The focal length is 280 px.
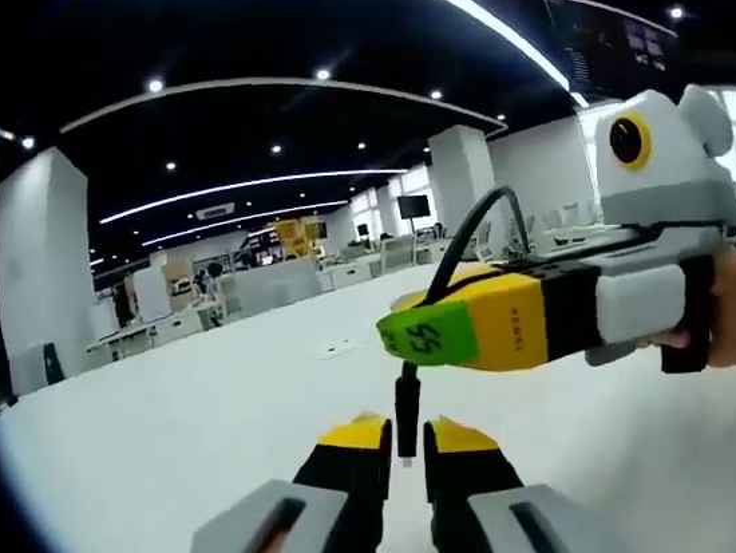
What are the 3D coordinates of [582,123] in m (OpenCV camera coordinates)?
(3.533, -2.673, 3.230)

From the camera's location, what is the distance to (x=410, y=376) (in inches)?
4.10

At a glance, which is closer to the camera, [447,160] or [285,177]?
[447,160]

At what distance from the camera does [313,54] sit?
6.961 feet

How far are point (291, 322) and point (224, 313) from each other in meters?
1.576

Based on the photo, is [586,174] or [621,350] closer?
[621,350]

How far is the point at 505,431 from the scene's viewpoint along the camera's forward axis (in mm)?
169

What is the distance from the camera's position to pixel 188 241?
5420mm

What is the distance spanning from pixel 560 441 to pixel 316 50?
309.0cm

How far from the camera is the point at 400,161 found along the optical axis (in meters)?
5.725

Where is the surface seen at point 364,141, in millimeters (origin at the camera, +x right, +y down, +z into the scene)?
(-107, -2353, 4543)

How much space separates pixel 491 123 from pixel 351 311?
5053mm

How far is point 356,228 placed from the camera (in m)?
5.983

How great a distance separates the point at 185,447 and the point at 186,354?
18.88 inches

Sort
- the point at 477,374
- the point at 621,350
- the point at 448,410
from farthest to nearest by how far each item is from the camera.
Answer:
the point at 477,374
the point at 448,410
the point at 621,350

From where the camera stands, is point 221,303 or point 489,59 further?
point 489,59

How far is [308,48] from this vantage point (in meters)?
2.018

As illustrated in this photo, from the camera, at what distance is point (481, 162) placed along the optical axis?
410.8 centimetres

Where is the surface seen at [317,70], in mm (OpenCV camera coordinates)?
(-609, -2197, 2410)

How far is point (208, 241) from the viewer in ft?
18.710

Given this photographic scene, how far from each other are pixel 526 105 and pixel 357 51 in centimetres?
294.0

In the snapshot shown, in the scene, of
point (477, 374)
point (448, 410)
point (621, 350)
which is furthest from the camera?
point (477, 374)

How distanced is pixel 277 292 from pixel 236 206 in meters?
4.932
